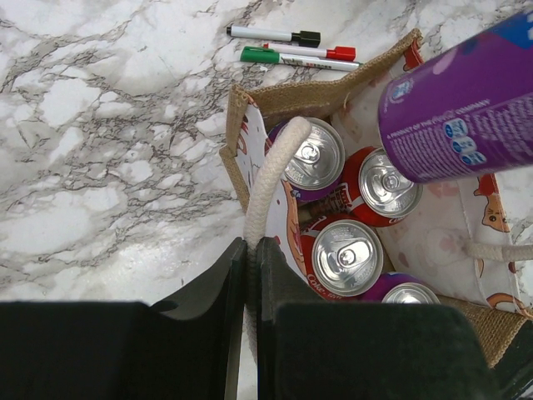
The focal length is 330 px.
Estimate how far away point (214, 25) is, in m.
0.35
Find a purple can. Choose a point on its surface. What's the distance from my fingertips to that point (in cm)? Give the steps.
Where the fingertips would meet: pixel (253, 245), depth ≈ 14.9 cm
Purple can: pixel (455, 117), depth ≈ 13.6 cm
Ahead = object depth − fingertip depth = 13.6 − 14.9 = -1.3 cm
Right of the fingertips ≈ 8.5 cm
Down from the fingertips ≈ -5.5 cm
Straight-line distance = √(ahead² + right² + down²) = √((-1.3)² + 8.5² + (-5.5)²) = 10.2 cm
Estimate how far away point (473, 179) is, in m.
0.23
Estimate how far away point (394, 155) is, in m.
0.17
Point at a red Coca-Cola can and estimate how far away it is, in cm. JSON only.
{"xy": [375, 193], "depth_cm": 23.9}
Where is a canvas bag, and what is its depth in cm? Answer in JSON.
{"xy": [254, 110], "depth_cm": 19.3}
